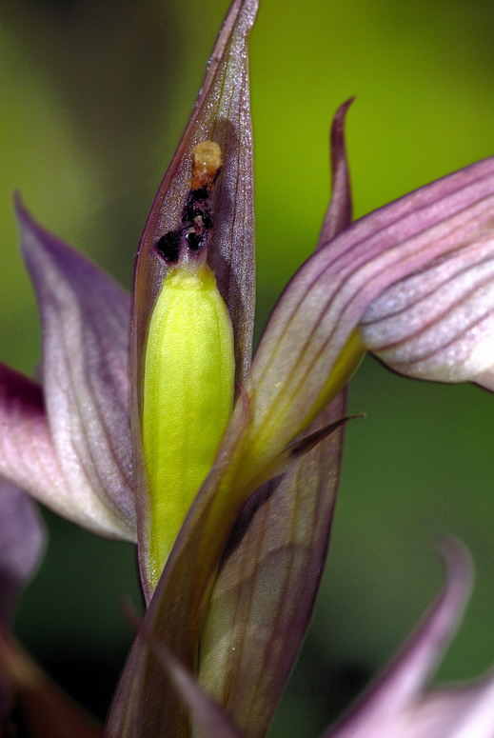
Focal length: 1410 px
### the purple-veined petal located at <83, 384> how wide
0.7 cm

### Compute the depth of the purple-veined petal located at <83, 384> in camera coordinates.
8.8 cm

